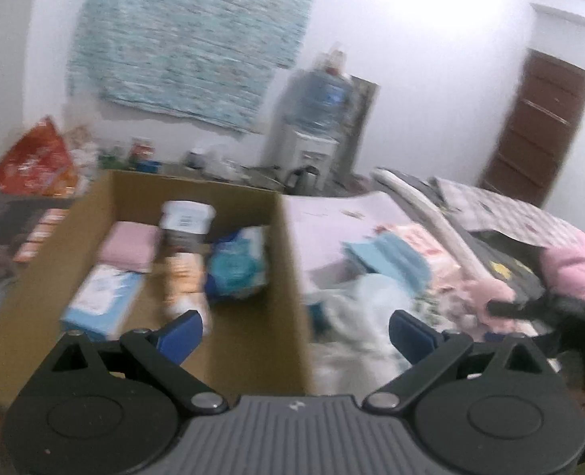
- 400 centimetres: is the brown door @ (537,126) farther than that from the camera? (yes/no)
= no
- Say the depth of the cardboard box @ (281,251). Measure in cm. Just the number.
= 36.0
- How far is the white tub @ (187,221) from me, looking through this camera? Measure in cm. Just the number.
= 42.4
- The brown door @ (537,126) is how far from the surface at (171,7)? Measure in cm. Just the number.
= 300.5
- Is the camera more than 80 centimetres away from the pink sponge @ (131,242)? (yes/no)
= no
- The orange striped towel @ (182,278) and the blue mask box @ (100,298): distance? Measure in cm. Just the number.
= 11.3
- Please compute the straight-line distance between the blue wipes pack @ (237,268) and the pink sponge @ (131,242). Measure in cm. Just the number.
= 17.2
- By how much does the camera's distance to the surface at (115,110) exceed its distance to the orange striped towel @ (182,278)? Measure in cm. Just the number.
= 104.6
